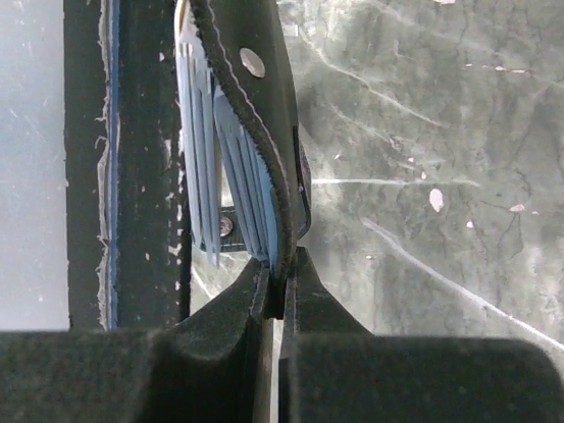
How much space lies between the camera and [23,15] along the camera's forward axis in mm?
332

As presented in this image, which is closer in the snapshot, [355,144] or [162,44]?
[355,144]

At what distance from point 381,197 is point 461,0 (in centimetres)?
7.9

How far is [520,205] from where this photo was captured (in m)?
0.15

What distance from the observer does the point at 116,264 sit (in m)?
0.29

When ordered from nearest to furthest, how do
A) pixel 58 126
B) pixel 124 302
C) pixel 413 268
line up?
pixel 413 268, pixel 124 302, pixel 58 126

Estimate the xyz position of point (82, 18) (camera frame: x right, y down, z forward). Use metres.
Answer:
(-0.129, -0.124, 0.286)

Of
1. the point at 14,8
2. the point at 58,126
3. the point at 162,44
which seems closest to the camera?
the point at 162,44

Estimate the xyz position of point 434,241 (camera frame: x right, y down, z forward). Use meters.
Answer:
(0.060, 0.011, 0.170)

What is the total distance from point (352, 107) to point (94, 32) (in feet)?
0.62

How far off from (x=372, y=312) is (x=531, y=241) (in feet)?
0.23

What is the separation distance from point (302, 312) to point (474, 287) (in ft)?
0.33

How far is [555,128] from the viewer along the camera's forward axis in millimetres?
142

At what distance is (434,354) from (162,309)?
0.847 feet

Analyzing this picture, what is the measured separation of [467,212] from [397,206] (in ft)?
0.09

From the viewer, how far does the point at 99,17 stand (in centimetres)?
27.4

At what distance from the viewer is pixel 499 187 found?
15.4 centimetres

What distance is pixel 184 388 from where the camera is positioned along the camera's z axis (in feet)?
0.14

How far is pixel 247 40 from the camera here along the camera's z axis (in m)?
0.11

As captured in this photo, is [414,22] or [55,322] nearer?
[414,22]

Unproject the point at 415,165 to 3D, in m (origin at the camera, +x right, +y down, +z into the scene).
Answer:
(0.053, -0.018, 0.172)

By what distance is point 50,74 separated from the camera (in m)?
0.32
